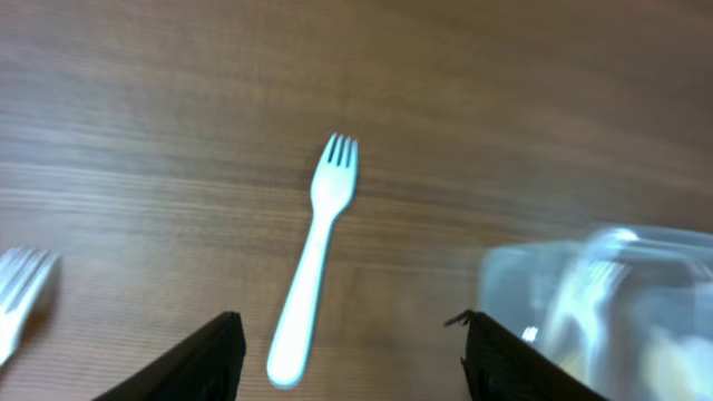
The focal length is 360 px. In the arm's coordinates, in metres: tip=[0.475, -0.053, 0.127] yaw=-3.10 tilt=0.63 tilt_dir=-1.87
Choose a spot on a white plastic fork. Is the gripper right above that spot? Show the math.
White plastic fork: at (335, 174)
Spot straight below the gripper: (304, 282)
Gap right in the picture ≈ 0.018 m
Gap up in the picture ≈ 0.068 m
Picture right, in the arm's axes = (cos(yaw), sin(yaw)) = (cos(-3.10), sin(-3.10)) = (-0.999, -0.042)
Picture up, in the arm's axes = (-sin(yaw), cos(yaw)) = (0.042, -0.999)
Move = gap right × picture right + gap up × picture up = 0.018 × (-0.999, -0.042) + 0.068 × (0.042, -0.999) = (-0.015, -0.069) m
New position = tip + move = (0.475, -0.053) + (-0.015, -0.069) = (0.460, -0.122) m
Distance to move = √((-0.015)² + (-0.069)²) = 0.071 m
Lined up (within 0.02 m)? 0.071 ≥ 0.02, so no
